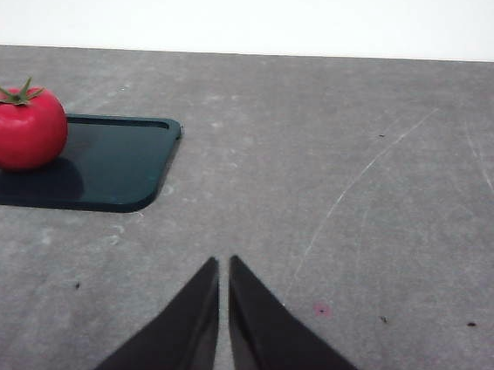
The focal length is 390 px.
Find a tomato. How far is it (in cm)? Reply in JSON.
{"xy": [16, 126], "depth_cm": 33.1}
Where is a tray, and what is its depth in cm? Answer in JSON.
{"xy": [111, 167], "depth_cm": 37.4}
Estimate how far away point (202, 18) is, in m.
0.668
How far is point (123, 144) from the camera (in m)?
0.414
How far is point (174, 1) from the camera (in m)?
0.658
